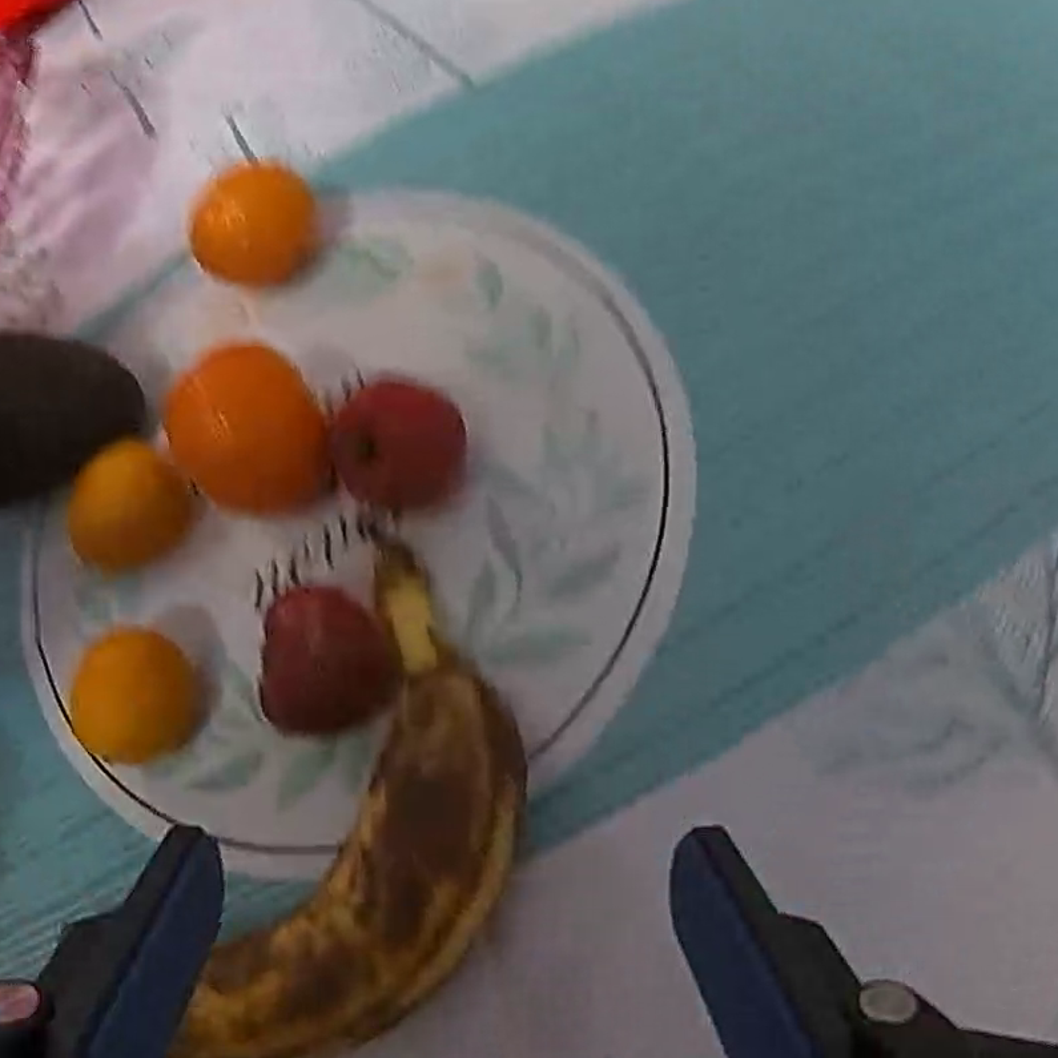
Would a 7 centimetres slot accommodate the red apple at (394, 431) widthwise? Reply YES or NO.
YES
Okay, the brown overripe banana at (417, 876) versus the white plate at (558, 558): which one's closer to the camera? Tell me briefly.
The brown overripe banana, by the look of it.
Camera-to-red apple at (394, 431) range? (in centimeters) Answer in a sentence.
It's roughly 18.0 centimetres from the lens.
